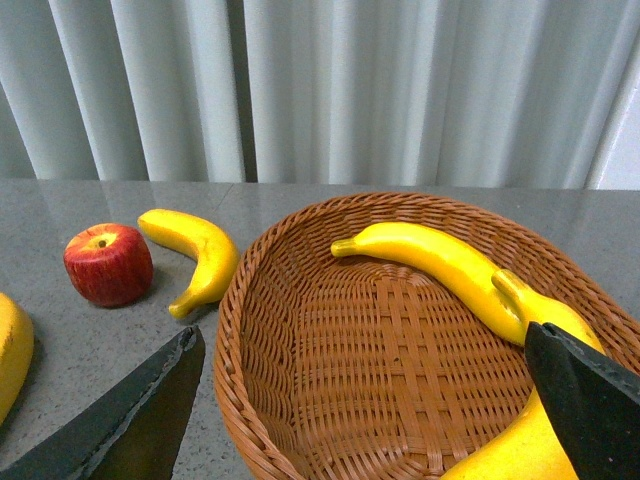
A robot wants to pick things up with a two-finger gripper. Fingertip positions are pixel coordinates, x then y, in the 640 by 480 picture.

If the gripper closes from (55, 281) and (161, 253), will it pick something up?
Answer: Yes

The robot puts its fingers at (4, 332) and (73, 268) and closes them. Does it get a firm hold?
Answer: No

